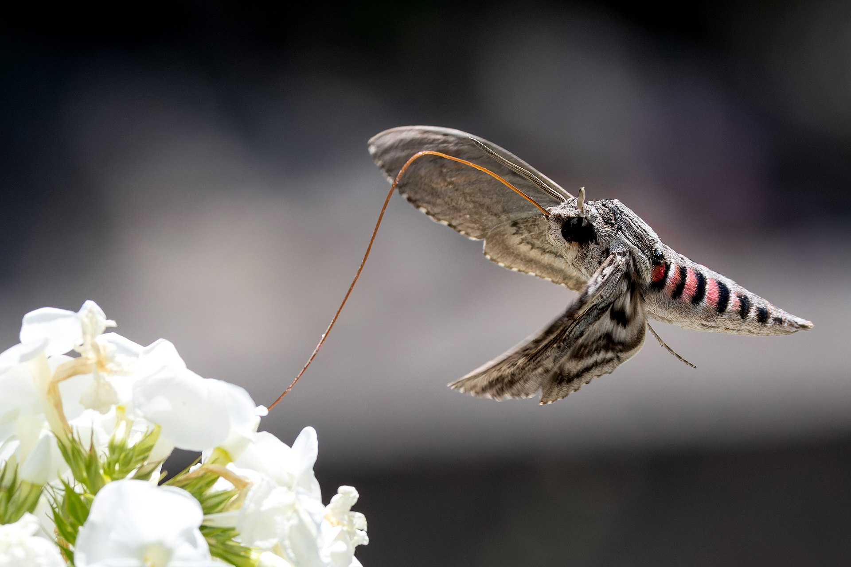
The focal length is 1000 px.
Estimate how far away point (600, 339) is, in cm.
17.3
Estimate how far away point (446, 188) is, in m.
0.190
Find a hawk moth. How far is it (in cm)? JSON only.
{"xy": [569, 262], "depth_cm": 17.9}
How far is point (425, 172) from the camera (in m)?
0.188
